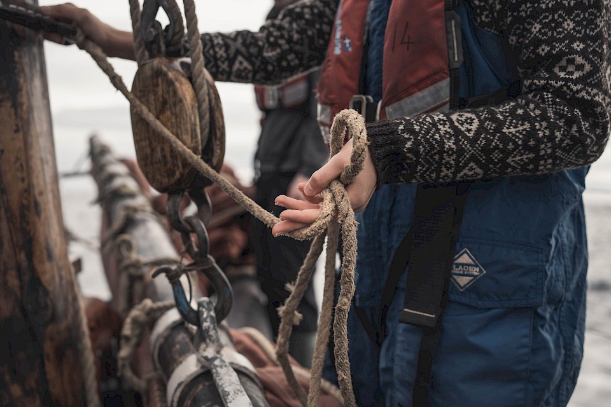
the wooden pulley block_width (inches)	5.6
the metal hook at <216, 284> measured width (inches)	4.4
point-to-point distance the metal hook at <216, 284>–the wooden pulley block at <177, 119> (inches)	11.1
